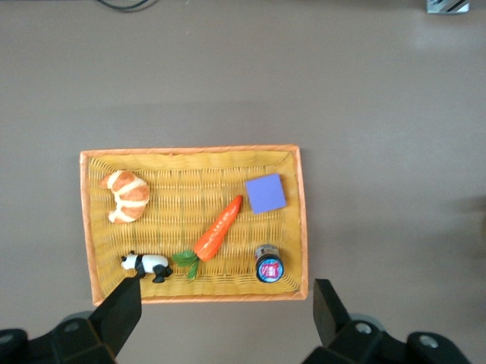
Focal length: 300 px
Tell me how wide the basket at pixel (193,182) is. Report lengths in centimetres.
In reality, the basket at pixel (193,182) is 28 cm wide.

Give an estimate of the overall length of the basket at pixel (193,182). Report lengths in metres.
Physically, the basket at pixel (193,182) is about 0.40 m in length.

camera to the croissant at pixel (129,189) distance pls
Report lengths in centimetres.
The camera sees the croissant at pixel (129,189) at a depth of 54 cm.

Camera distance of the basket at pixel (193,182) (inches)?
Along the camera's viewing axis, the basket at pixel (193,182) is 23 in out.

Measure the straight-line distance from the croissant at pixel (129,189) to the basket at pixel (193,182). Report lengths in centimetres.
Measured in 3D, the distance from the croissant at pixel (129,189) to the basket at pixel (193,182) is 12 cm.

